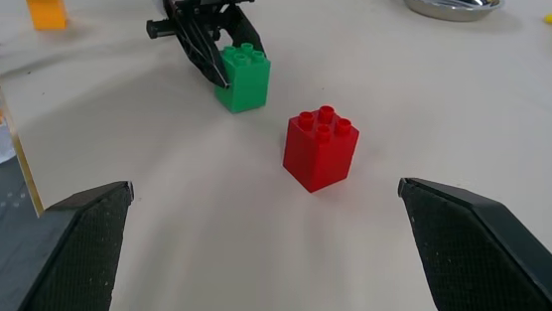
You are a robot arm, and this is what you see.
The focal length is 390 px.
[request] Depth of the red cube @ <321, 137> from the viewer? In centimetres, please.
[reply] 22.5
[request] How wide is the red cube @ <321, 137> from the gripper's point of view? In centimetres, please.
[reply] 4.1
